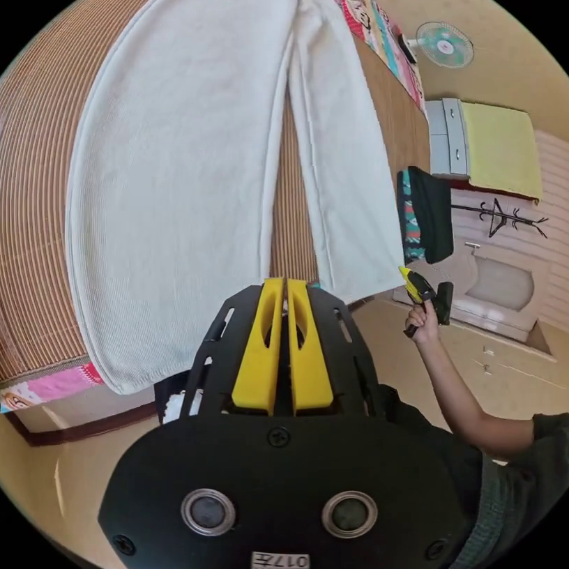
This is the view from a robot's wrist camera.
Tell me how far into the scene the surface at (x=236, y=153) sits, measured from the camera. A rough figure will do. The camera's distance to the surface at (x=236, y=153) comes out to 24 centimeters.
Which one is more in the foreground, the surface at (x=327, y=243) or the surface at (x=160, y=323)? Between the surface at (x=327, y=243) and the surface at (x=160, y=323), the lens is nearest to the surface at (x=160, y=323).
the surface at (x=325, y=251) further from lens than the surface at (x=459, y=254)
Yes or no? no
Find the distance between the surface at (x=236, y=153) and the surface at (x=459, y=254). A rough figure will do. From the surface at (x=236, y=153) to the surface at (x=459, y=254) it is 256 centimeters.
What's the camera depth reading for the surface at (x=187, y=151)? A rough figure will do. From where the picture was taken, the surface at (x=187, y=151) is about 20 centimeters away.
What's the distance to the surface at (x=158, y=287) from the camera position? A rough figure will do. The camera's distance to the surface at (x=158, y=287) comes out to 22 centimeters.
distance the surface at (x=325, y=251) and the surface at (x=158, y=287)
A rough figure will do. Straight-line distance, the surface at (x=325, y=251) to the surface at (x=158, y=287): 31 centimeters.
